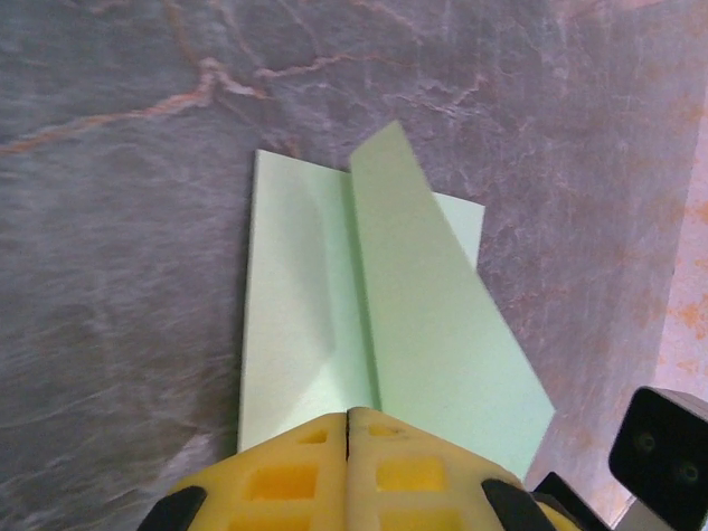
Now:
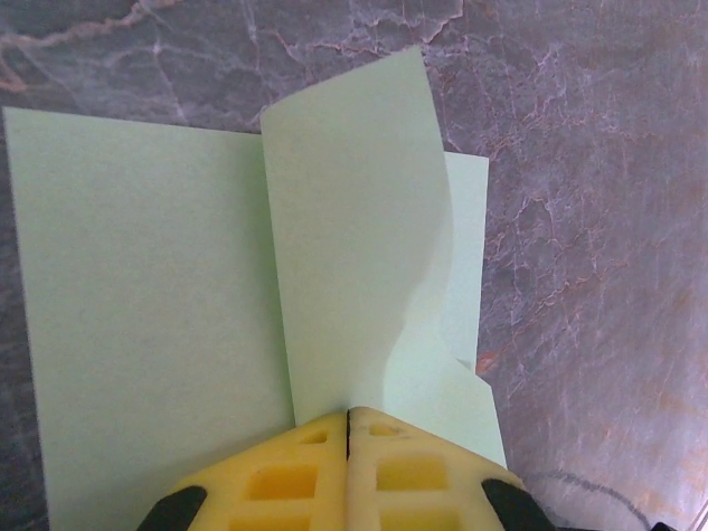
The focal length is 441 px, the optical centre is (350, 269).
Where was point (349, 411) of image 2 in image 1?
on the gripper
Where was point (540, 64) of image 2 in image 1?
[520, 129]
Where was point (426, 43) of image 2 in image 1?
[455, 104]
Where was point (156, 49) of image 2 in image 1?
[322, 86]
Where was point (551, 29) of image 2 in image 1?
[529, 107]
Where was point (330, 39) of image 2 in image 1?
[405, 94]
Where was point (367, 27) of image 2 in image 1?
[425, 89]
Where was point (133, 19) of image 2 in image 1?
[315, 68]
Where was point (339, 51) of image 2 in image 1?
[409, 102]
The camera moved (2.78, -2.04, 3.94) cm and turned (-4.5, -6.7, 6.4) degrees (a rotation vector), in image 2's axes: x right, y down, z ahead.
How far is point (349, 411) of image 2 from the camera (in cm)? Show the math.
In image 1: it moves with the camera, so can't triangulate
Depth by eye ≈ 8.7 cm
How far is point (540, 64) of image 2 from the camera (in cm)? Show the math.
In image 1: (520, 129)
Lens distortion: small
Corrected for the turn = (520, 129) rotated by (4.5, 6.7, -6.4) degrees = (568, 58)
Parallax in x = 568 − 540 = 28 px
Pixels from centre = 568 − 350 = 218 px
Depth = (focal length × move right − pixels from centre × move ahead) ÷ parallax = (441 × 2.78 − 218 × 3.94) ÷ 28 = (1225.98 − 858.92) ÷ 28 = 367.06 ÷ 28 = 13.1 cm
